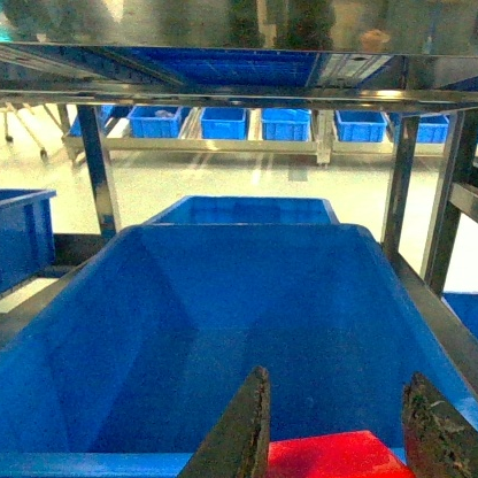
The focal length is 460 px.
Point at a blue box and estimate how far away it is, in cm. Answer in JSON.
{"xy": [197, 209], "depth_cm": 103.6}
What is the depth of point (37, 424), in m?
0.352
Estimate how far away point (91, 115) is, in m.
0.929
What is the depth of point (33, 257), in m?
1.019
